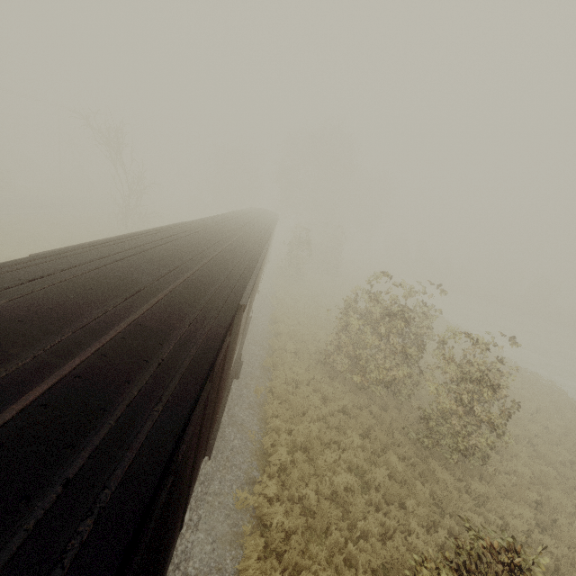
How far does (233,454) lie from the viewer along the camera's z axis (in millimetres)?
7883

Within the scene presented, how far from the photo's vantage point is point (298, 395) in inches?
447

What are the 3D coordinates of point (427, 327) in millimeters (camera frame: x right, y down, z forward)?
(5425, 1518, 11164)

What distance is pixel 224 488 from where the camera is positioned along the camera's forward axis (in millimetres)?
6965

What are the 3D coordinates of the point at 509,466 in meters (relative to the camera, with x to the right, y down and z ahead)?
(8.16, 6.57, 10.59)

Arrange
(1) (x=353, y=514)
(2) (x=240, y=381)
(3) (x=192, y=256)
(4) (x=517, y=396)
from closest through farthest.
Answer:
(3) (x=192, y=256), (1) (x=353, y=514), (2) (x=240, y=381), (4) (x=517, y=396)

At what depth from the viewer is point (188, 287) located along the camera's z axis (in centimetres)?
472

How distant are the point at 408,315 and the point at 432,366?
1862 millimetres

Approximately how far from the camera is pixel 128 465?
185 cm

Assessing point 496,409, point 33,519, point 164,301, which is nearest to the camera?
point 33,519

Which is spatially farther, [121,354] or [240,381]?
[240,381]

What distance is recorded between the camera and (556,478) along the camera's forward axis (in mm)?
10797

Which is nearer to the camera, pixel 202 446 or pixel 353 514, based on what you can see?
pixel 202 446

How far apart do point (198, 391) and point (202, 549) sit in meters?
5.23

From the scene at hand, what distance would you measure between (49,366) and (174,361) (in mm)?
1000

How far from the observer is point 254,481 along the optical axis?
7484mm

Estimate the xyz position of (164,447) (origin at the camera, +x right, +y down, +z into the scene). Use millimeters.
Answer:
(-895, 1155, 2082)

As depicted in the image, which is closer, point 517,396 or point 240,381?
point 240,381

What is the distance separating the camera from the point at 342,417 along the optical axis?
1094 cm

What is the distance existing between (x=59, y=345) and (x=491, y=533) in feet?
24.1
